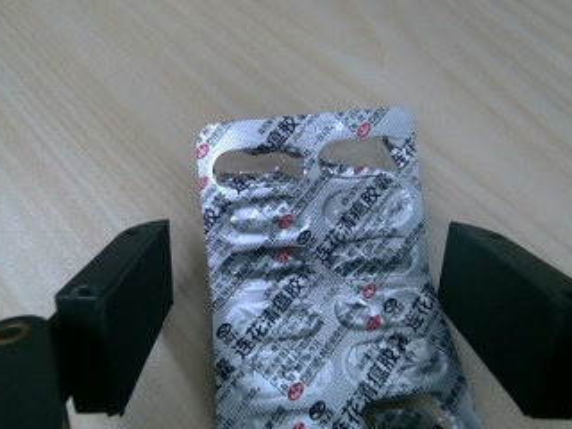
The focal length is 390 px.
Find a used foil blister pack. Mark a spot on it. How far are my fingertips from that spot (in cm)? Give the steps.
Where the fingertips would meet: at (298, 237), depth ≈ 11.2 cm
Used foil blister pack: at (319, 269), depth ≈ 9.9 cm
Ahead = object depth - fingertip depth = 9.9 - 11.2 = -1.3 cm
Right of the fingertips ≈ 0.4 cm
Down from the fingertips ≈ 0.7 cm
Total distance = sqrt(ahead^2 + right^2 + down^2) = sqrt((-1.3)^2 + 0.4^2 + 0.7^2) = 1.5 cm
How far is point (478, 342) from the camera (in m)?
0.09
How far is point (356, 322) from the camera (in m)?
0.10
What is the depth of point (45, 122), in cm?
12.2
